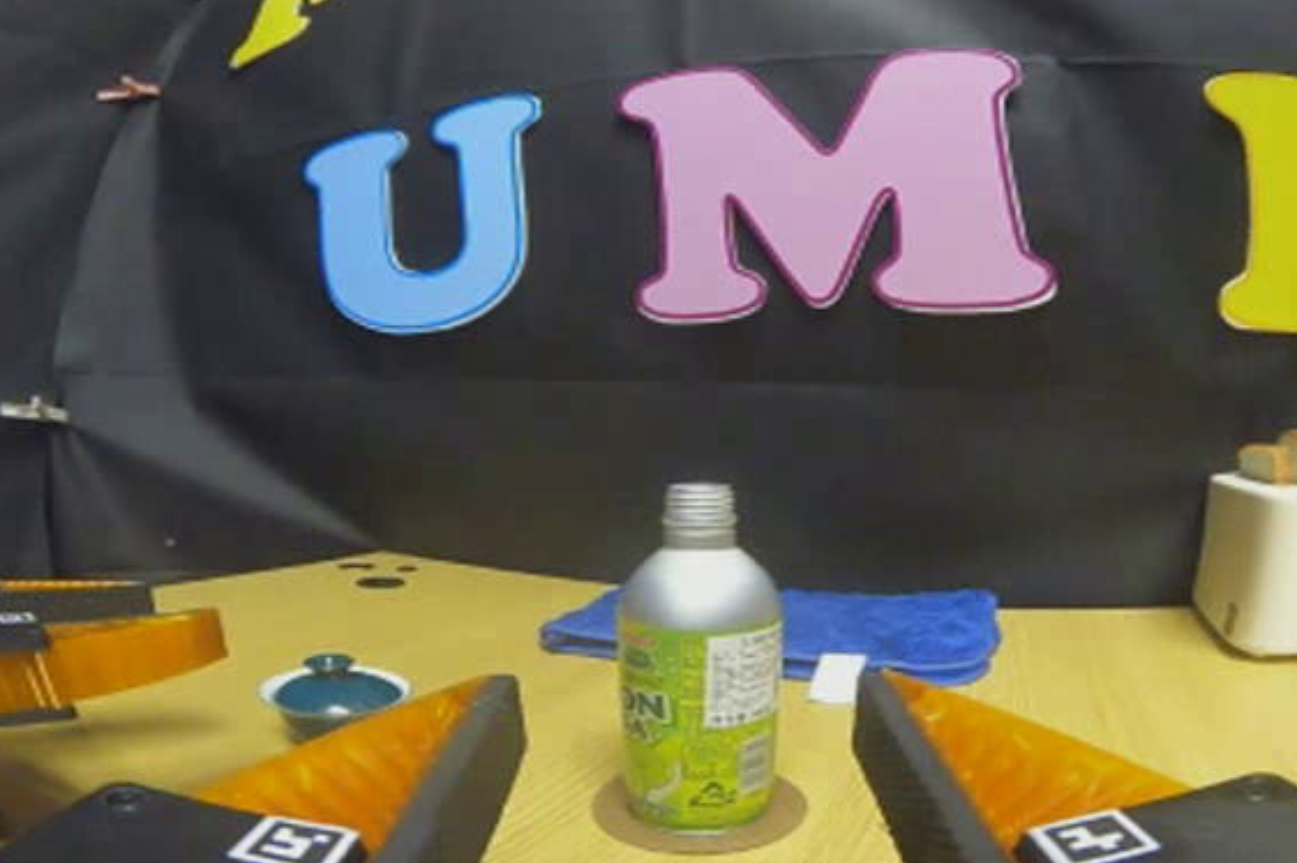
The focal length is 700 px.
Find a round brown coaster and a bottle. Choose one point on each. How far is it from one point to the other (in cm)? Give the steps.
Round brown coaster: pixel (624, 822), depth ≈ 28.3 cm
Bottle: pixel (695, 598), depth ≈ 25.8 cm
Offset in the image plane ≈ 13.8 cm
Depth offset = 28.3 − 25.8 = 2.5 cm
Straight-line distance = √(offset in the image plane² + depth offset²) = √(13.8² + 2.5²) = 14.0 cm
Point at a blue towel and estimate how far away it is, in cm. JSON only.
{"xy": [921, 633], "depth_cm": 49.3}
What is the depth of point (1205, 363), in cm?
46.3
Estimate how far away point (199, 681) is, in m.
0.426
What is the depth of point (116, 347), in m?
0.639
